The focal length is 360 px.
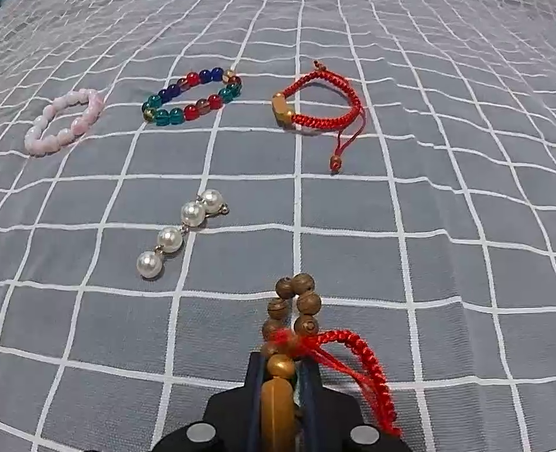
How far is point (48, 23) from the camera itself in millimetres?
498

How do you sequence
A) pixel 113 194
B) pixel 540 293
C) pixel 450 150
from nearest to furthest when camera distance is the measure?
pixel 540 293 → pixel 113 194 → pixel 450 150

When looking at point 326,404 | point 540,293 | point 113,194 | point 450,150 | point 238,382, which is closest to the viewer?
point 326,404

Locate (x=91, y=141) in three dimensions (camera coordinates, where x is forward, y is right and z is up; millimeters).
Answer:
(215, -124, 60)

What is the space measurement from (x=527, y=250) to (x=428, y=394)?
10.5 centimetres

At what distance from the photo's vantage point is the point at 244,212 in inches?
6.86

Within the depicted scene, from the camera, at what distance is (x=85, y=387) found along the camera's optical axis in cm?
11.8

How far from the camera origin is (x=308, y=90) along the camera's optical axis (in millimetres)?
244

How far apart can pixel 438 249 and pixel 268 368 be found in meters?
0.102

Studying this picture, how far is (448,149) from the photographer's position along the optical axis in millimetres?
207

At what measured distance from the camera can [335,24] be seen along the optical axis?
345 millimetres

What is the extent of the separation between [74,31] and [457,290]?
0.551 metres

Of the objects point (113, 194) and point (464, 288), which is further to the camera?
point (113, 194)

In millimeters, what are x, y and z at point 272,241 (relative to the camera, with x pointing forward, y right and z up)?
(163, -2, -7)

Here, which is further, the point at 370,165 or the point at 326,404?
the point at 370,165

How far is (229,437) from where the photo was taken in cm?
7.4

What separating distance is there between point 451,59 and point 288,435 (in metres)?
0.352

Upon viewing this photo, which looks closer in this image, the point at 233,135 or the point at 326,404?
the point at 326,404

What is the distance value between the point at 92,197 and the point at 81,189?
1.3cm

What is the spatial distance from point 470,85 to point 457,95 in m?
0.034

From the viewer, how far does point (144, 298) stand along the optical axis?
0.145 meters

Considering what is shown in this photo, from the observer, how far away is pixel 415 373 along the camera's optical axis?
0.393 ft

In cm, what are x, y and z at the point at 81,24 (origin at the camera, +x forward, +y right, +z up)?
(43.6, -30.0, 32.4)
